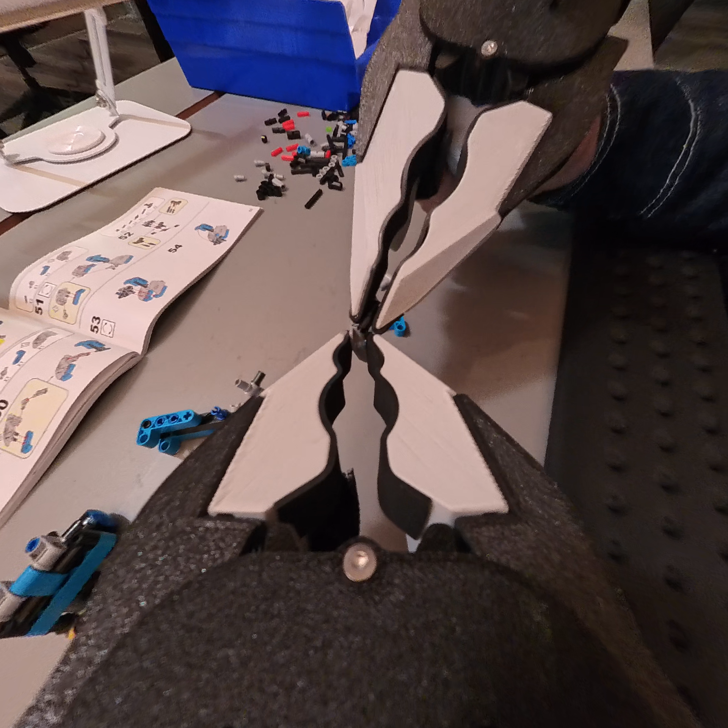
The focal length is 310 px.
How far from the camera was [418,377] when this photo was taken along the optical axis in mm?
103

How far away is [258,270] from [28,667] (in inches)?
10.16

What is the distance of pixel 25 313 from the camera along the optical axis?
0.238 m

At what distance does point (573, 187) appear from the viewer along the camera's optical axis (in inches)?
8.98

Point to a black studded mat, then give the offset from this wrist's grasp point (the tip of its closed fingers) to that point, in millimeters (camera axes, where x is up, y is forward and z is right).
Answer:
(650, 394), offset (-32, 27, 168)

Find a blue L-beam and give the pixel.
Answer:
(398, 328)

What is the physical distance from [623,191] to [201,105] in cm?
52.6

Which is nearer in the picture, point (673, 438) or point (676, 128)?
point (673, 438)

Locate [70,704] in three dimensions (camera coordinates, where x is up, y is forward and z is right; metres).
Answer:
(-0.045, 0.040, -0.039)

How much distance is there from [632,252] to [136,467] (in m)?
0.382

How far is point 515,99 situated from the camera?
11.9cm

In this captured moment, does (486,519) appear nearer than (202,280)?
Yes

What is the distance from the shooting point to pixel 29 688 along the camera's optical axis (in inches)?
5.25

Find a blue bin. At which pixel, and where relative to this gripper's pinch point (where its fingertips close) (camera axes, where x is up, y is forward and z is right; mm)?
[267,50], offset (379, 231, -121)

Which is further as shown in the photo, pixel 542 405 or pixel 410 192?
pixel 542 405

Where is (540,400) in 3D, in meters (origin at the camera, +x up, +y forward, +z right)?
(-0.024, 0.200, 0.116)

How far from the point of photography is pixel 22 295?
9.30 inches

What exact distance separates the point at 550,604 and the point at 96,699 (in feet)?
0.206

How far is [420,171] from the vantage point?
0.136 meters

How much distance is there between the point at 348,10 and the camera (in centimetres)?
39.3

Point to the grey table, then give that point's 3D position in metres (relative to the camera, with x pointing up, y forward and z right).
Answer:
(275, 299), at (0.052, 0.248, -0.071)
